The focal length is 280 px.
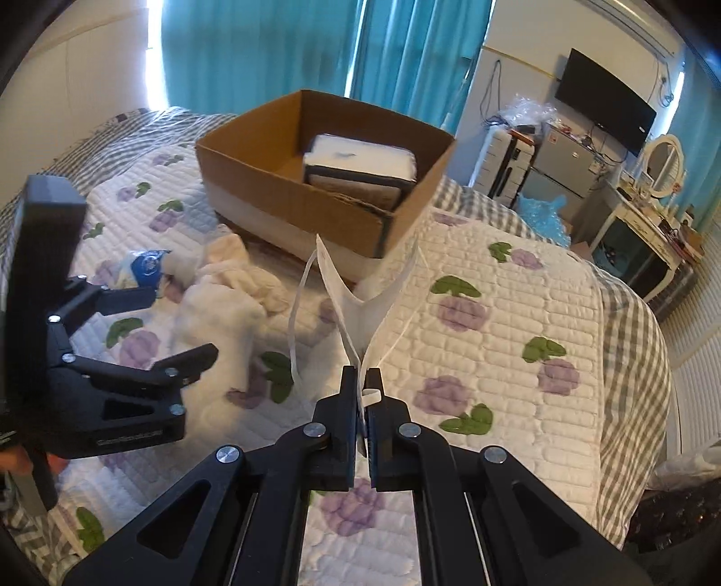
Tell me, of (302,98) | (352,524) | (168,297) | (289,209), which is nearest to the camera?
(352,524)

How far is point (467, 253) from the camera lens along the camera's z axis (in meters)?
0.301

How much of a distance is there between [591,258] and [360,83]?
198.5 centimetres

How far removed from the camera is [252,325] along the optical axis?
198mm

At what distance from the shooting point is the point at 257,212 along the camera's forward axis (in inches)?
9.11

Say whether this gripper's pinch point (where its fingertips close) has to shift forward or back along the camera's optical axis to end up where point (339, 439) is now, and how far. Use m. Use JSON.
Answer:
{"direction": "back", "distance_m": 0.057}

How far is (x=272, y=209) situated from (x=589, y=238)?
1926 mm

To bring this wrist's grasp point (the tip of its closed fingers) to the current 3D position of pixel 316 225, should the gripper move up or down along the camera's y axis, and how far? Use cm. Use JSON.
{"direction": "up", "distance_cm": 9.7}

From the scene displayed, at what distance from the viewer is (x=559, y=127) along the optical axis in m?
1.038

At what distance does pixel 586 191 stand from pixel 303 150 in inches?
65.66

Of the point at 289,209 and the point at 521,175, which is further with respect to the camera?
the point at 521,175

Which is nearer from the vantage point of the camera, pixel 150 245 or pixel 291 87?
pixel 150 245

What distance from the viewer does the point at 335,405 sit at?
0.087m

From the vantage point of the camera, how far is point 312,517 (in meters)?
0.145

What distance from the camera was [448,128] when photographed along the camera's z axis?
65.37 inches

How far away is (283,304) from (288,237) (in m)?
0.061

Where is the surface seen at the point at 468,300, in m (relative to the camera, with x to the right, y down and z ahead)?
(0.108, -0.002, 0.261)

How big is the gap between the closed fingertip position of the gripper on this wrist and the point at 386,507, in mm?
105

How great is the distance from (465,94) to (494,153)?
0.634m

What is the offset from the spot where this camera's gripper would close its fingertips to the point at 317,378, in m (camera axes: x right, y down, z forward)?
(-0.035, 0.024, 0.086)

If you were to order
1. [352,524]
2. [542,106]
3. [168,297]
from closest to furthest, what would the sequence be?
[352,524] → [168,297] → [542,106]

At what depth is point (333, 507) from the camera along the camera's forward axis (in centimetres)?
15.1

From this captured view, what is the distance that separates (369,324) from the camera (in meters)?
0.136

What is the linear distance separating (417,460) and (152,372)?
131mm

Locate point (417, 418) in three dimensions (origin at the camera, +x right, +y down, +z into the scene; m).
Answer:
(0.045, 0.089, 0.199)

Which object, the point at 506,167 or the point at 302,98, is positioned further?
the point at 506,167

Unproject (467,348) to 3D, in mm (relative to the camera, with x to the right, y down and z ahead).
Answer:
(97, 41, 236)
